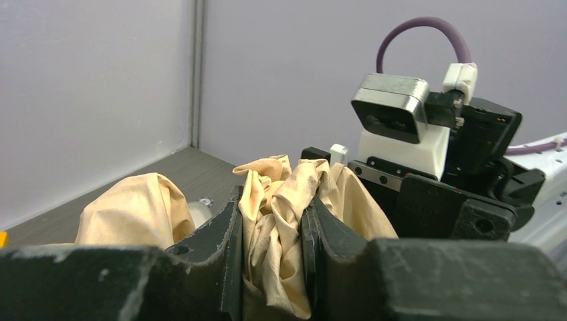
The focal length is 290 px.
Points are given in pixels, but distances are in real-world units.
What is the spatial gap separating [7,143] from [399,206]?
25.79 inches

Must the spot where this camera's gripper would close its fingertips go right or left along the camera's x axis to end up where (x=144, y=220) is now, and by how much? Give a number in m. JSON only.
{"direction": "left", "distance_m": 0.062}

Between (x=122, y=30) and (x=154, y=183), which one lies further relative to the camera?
(x=122, y=30)

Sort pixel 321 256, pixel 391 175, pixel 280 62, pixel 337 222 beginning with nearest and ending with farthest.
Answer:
pixel 321 256 → pixel 337 222 → pixel 391 175 → pixel 280 62

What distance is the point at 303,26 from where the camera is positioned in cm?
69.3

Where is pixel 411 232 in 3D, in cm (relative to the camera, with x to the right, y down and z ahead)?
(8.3, 4.6, 18.6)

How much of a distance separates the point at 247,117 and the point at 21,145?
20.13 inches

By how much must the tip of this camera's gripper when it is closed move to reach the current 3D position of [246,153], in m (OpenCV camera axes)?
(-0.112, -0.042, 0.754)

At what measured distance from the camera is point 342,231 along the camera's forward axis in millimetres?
90

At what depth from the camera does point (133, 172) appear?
0.767 metres

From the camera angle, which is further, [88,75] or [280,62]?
[280,62]

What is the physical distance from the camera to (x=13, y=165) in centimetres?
52.8

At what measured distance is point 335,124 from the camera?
0.743 m

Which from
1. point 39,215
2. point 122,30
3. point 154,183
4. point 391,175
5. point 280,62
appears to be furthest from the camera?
point 280,62

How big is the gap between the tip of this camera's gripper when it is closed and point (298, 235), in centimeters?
5.1

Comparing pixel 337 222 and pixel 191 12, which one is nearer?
pixel 337 222

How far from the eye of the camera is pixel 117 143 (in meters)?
0.715

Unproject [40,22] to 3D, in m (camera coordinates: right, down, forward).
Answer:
(-0.422, -0.241, 0.496)

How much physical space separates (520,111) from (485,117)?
1.566 ft

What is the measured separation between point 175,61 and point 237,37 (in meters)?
0.184

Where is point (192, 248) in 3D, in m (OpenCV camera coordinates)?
(-0.024, 0.023, 0.076)

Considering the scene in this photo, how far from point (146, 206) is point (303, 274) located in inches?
3.46

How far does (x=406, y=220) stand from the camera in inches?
7.39

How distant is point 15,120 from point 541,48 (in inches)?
37.63

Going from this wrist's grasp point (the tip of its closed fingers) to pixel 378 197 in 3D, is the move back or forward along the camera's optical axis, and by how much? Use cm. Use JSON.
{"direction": "forward", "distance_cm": 6.2}

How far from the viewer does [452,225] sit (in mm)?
168

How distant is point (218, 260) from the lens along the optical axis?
0.209 ft
